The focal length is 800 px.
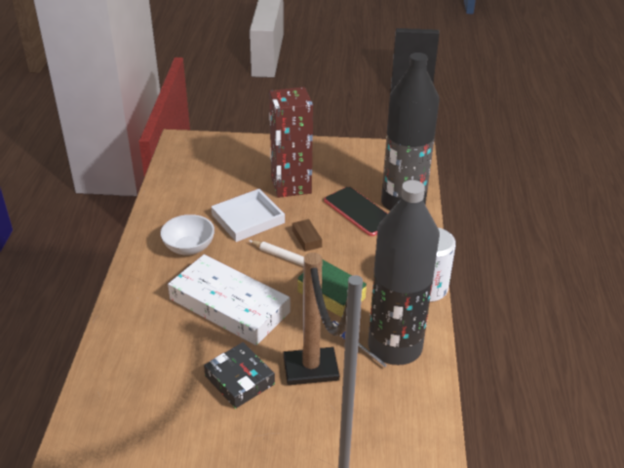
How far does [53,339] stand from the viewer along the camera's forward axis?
2551 mm

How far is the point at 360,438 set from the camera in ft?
3.73

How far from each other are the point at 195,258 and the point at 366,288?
316mm

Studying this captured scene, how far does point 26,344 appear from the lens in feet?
8.31

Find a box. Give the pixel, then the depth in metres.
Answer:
[229,298], 1.301 metres

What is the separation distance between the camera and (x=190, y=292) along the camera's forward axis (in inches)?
51.68

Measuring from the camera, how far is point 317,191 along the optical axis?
159.2 cm

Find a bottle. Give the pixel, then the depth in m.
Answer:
(409, 131), 1.418 m

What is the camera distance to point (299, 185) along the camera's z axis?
1566mm

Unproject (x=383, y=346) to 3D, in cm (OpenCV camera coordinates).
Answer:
(11.0, 17.3, 122.6)

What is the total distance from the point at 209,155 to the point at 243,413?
0.68 metres

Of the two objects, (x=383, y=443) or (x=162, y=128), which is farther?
(x=162, y=128)

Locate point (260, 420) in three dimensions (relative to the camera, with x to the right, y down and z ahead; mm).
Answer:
(-74, 271, 1159)

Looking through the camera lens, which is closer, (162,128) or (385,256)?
(385,256)

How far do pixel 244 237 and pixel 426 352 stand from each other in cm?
41.3

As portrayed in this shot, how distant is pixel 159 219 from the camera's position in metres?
1.52

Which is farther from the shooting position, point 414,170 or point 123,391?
point 414,170

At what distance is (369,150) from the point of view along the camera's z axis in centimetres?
170.7

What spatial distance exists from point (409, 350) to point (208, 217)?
1.646 feet
